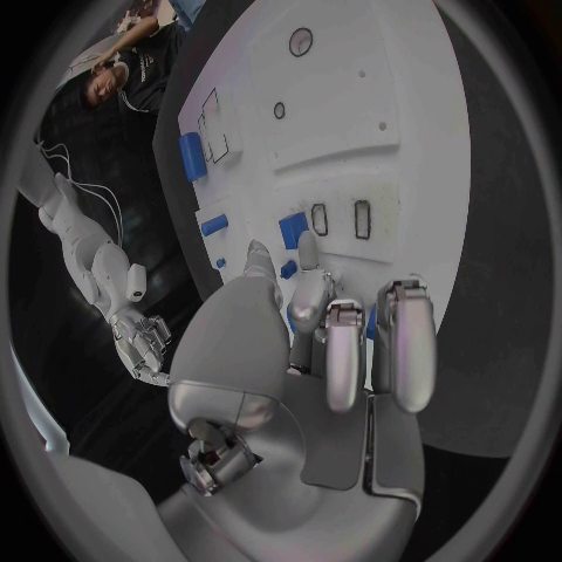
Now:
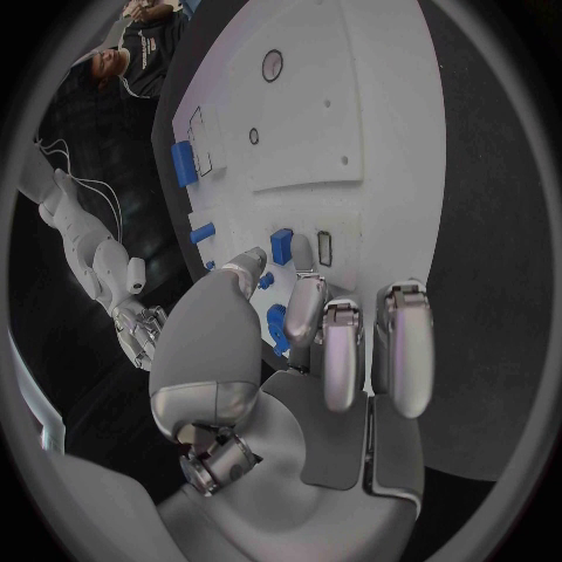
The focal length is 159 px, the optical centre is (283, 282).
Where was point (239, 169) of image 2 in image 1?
[258, 150]
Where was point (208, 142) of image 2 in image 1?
[224, 124]
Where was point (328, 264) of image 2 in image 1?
[366, 236]
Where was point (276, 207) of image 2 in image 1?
[305, 183]
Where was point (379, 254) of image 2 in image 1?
[418, 220]
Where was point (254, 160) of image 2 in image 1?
[279, 136]
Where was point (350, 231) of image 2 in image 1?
[390, 196]
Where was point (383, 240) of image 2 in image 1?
[421, 205]
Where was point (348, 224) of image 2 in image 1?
[388, 189]
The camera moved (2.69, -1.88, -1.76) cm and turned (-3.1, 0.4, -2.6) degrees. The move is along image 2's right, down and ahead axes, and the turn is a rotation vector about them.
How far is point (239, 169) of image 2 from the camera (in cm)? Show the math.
Same point in image 1: (258, 150)
Lens distortion: too large to triangulate
Depth ≈ 15.5 cm
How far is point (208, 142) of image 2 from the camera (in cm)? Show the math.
Same point in image 1: (224, 124)
Lens distortion: too large to triangulate
Depth ≈ 14.2 cm
